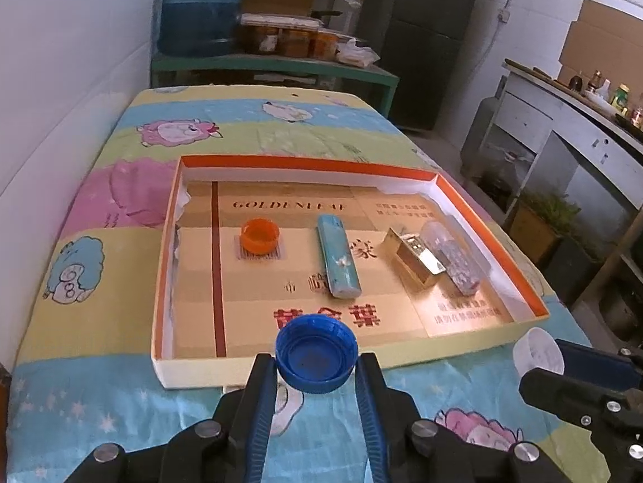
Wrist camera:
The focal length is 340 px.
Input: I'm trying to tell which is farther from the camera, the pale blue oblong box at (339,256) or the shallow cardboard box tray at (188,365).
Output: The pale blue oblong box is further away.
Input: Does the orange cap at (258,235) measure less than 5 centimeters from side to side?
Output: yes
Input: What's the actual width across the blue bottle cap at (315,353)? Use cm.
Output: Looks like 3.0 centimeters.
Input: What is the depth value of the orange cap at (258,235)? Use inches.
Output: About 10.7 inches from the camera.
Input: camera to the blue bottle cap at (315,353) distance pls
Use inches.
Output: 5.0 inches.
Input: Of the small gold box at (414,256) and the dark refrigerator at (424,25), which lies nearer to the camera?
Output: The small gold box is closer.
